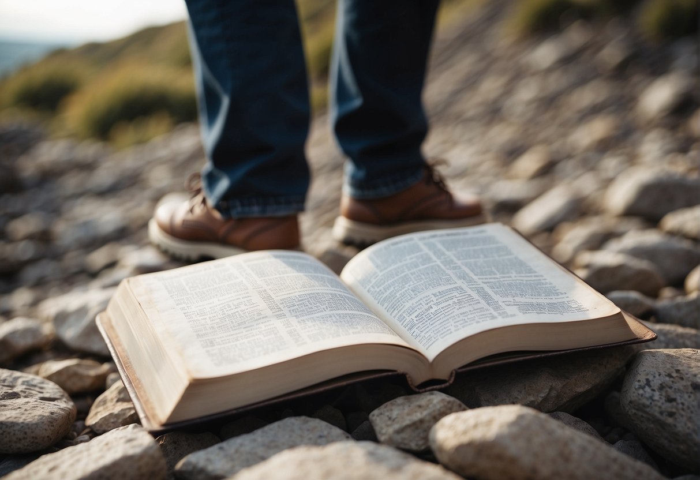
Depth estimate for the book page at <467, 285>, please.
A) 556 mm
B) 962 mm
A)
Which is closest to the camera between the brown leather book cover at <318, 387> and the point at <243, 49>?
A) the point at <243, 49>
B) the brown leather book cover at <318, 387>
B)
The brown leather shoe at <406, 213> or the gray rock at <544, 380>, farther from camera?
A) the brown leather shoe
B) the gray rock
A)
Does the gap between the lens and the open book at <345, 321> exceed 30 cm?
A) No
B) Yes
B)
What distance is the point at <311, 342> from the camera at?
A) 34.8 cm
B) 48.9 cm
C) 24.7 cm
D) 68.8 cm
B)
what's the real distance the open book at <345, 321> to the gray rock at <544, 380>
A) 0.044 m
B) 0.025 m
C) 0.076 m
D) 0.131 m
D)
